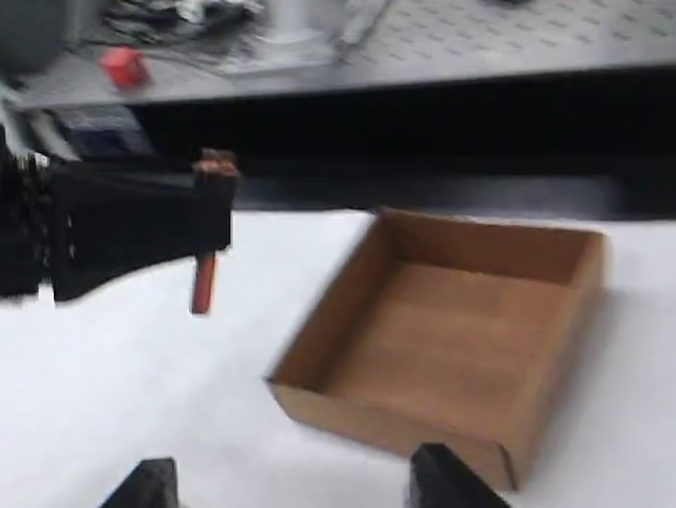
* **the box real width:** 0.151 metres
